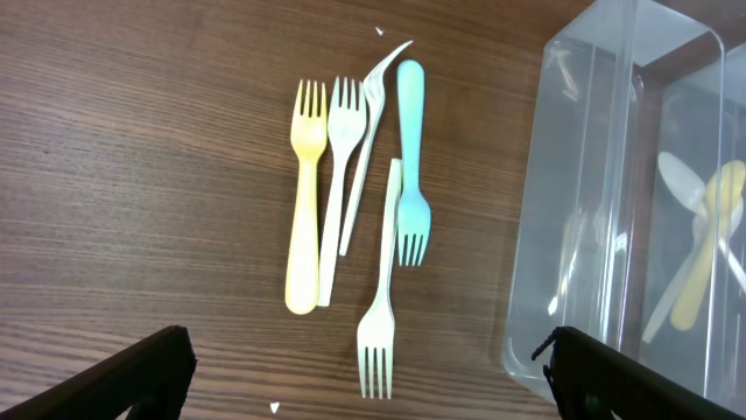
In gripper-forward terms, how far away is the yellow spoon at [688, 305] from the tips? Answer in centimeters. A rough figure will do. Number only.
20
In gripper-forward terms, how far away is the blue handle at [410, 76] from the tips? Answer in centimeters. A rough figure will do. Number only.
24
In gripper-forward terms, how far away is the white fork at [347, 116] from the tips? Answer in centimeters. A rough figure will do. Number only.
20
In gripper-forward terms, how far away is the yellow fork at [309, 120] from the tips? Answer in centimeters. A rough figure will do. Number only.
20
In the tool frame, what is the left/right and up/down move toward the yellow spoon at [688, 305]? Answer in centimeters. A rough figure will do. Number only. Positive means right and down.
(29, 16)
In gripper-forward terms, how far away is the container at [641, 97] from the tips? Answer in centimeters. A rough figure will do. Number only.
30
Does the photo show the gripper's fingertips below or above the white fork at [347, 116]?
below
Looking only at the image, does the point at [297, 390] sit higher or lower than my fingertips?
lower
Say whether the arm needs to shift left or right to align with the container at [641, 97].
right
